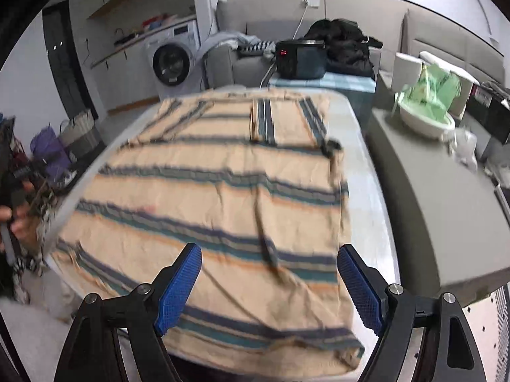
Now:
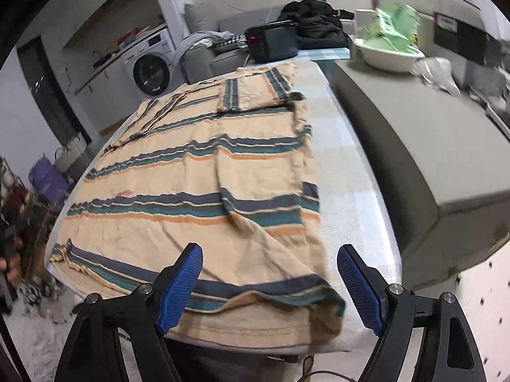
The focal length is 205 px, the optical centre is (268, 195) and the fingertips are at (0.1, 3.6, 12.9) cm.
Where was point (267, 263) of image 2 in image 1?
[307, 315]
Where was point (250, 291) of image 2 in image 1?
[293, 338]
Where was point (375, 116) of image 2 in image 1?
[402, 180]
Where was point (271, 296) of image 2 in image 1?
[308, 341]
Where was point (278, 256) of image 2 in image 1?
[317, 309]
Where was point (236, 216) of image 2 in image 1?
[281, 269]
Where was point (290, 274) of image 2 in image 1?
[325, 325]
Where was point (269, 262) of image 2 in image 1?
[309, 314]
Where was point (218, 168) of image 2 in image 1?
[259, 211]
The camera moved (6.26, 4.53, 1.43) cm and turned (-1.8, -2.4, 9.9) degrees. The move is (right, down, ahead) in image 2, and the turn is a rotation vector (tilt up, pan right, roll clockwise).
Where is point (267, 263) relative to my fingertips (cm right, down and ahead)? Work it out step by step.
Match in image 1: (307, 315)
Lens distortion: too large to triangulate
Depth ≈ 15.7 cm
Right of the camera ≈ -0.1 cm
Down from the camera ≈ 5.4 cm
Offset = (right, down, depth) - fingertips = (-0.1, 5.4, 15.7) - (0.1, 3.6, 12.9) = (-0.2, 1.8, 2.8) cm
If I closed now, would that point be between the fingertips? no
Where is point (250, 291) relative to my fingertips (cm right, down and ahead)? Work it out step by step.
Match in image 1: (293, 338)
Lens distortion: too large to triangulate
Depth ≈ 14.1 cm
Right of the camera ≈ -1.3 cm
Down from the camera ≈ 7.2 cm
Offset = (right, down, depth) - fingertips = (-1.3, 7.2, 14.1) - (0.1, 3.6, 12.9) = (-1.4, 3.6, 1.2) cm
If I closed now, would that point be between the fingertips? no
